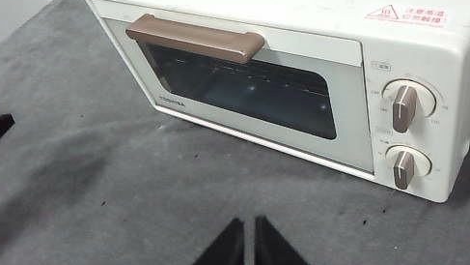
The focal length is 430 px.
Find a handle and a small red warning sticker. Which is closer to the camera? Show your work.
Handle: at (234, 46), depth ~ 33.6 cm
Small red warning sticker: at (392, 13), depth ~ 29.1 cm
Comparison: 29.1 < 33.6
Closer: small red warning sticker
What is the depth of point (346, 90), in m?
0.34
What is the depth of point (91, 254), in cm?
47.8
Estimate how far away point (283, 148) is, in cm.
47.1
